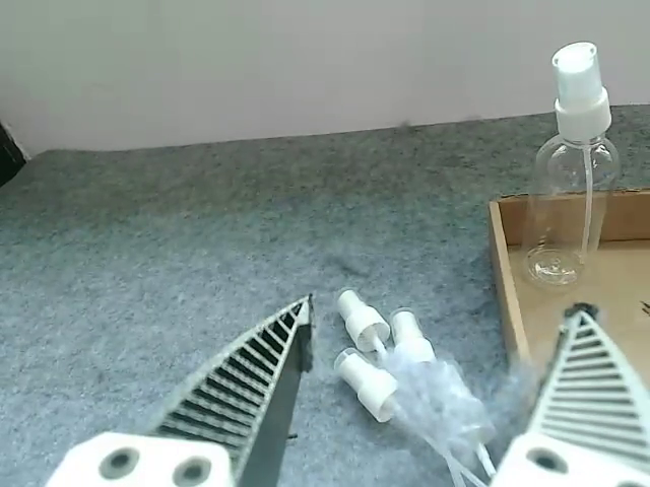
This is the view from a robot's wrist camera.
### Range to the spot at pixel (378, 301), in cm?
I'd say 30.1 cm.

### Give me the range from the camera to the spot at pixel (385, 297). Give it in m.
0.303 m or so.

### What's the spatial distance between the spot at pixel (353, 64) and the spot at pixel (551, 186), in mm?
approx 236 mm

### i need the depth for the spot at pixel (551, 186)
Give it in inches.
9.5 in or so.

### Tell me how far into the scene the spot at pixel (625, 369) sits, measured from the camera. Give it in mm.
That's 93 mm.

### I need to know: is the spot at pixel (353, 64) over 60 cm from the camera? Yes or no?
no

